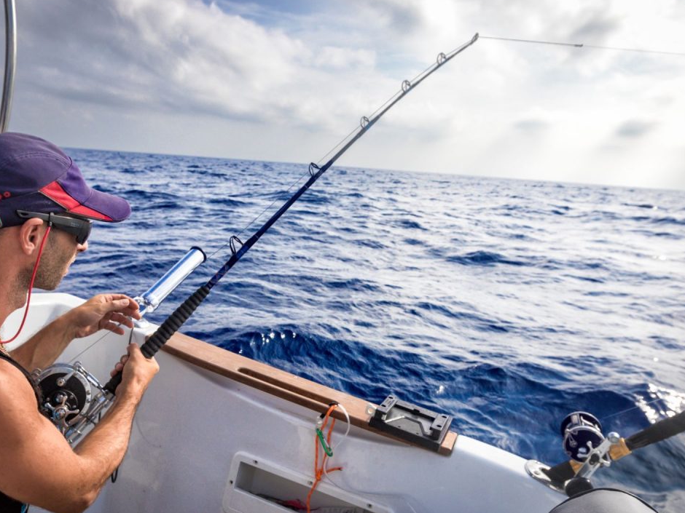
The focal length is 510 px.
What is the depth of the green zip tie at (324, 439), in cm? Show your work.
Opposite edges: (316, 426), (331, 456)
Actual size ≈ 9.8 cm
Size in the image = sqrt((331 - 316)^2 + (456 - 426)^2) = 34 px
Distance from the camera = focal length * actual size / size in the image = 510 * 9.8 / 34 = 147.0 cm
